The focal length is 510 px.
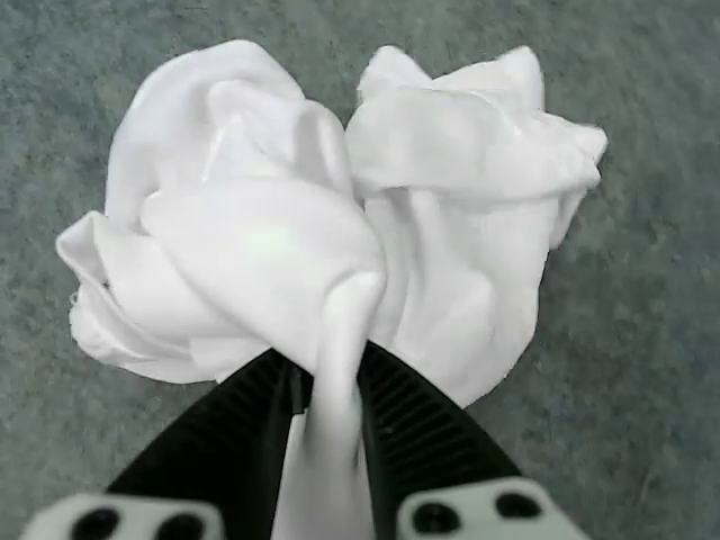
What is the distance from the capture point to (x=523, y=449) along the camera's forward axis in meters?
0.258

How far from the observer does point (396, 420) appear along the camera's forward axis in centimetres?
10.0

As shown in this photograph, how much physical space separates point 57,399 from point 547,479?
0.808 ft

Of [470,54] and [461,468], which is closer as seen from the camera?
[461,468]

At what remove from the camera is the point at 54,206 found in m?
0.250

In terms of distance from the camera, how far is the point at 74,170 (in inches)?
9.82

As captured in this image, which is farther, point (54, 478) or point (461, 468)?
point (54, 478)

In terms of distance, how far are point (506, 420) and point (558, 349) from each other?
0.043m

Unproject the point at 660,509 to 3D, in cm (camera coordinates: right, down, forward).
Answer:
(16.1, 12.5, 26.1)

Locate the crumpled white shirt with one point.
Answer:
[339, 204]

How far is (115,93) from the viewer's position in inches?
9.69

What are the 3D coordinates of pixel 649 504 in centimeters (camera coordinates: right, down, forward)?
(15.5, 12.2, 26.1)

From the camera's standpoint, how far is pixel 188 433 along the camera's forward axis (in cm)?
9.1

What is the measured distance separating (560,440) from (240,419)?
0.214 m

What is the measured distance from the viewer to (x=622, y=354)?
0.832 ft

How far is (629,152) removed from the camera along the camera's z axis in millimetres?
243

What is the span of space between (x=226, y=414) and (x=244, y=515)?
23 mm
